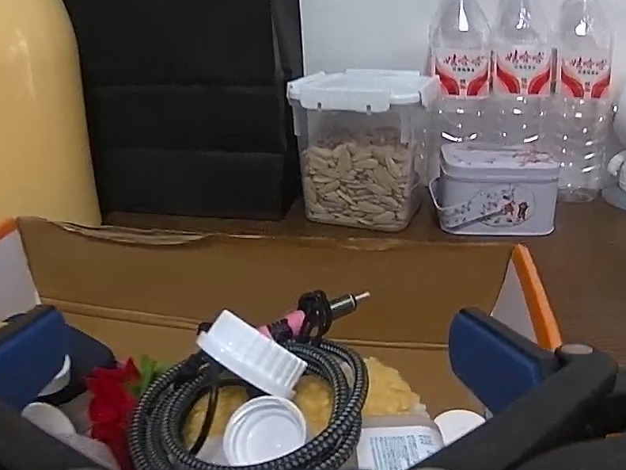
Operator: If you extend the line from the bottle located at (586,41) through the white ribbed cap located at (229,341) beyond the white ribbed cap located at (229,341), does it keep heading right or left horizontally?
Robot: Left
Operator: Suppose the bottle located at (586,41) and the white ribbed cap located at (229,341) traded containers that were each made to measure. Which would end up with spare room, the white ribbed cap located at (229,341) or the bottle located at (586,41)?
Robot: The white ribbed cap
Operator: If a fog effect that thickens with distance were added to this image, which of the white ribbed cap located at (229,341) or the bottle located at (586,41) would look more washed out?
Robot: The bottle
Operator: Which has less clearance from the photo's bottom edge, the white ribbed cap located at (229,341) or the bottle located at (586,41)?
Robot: The white ribbed cap
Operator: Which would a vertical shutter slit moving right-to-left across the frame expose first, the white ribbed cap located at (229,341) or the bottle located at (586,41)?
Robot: The bottle
